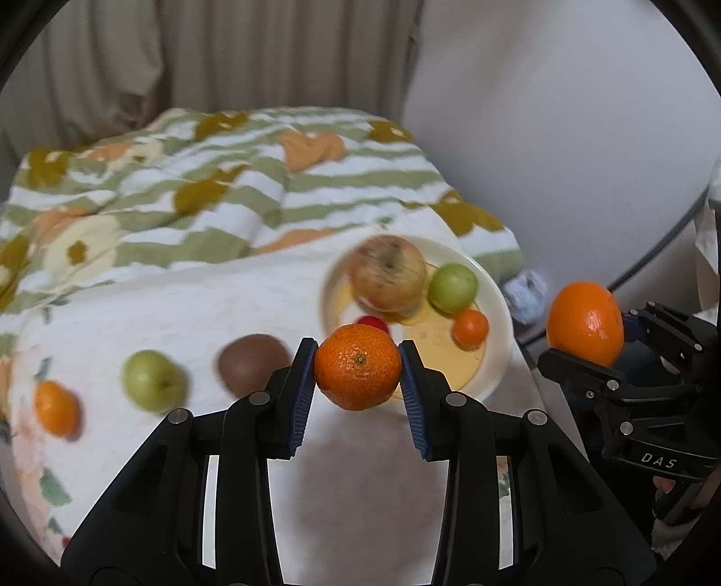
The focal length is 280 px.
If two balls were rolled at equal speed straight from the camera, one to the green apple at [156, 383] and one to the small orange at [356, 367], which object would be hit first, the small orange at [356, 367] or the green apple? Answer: the small orange
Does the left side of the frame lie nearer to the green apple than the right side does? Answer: yes
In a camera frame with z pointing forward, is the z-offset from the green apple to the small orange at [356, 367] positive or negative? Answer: negative
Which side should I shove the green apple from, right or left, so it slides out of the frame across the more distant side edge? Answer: left
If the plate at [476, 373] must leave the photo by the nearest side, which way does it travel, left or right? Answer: right
